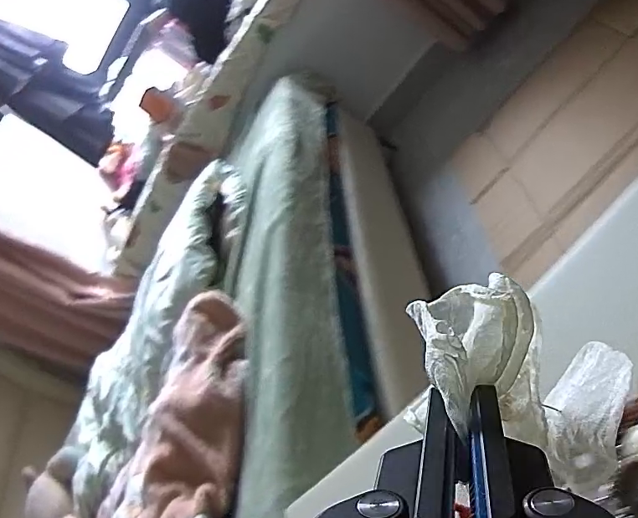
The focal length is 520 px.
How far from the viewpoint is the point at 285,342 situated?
2.109ft

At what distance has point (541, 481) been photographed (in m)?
0.08

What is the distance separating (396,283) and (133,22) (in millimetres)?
2194

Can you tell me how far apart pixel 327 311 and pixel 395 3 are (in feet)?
3.34

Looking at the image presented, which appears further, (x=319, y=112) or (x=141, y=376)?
(x=319, y=112)

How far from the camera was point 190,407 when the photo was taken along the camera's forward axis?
2.028 feet

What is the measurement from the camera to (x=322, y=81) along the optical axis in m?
1.62

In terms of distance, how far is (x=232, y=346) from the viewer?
0.70m

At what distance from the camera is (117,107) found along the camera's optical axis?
2347 mm

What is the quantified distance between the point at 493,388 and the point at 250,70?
164.7 centimetres

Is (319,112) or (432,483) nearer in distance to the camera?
(432,483)

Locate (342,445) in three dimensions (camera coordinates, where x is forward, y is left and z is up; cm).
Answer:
(54.7, -1.9, -20.5)

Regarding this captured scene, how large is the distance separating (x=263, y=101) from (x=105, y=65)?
139.9cm

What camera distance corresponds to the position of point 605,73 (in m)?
0.92

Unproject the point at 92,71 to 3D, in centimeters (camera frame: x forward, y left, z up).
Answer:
(245.9, 126.7, 97.2)

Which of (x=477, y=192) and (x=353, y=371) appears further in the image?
(x=477, y=192)

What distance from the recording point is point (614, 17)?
0.96 meters
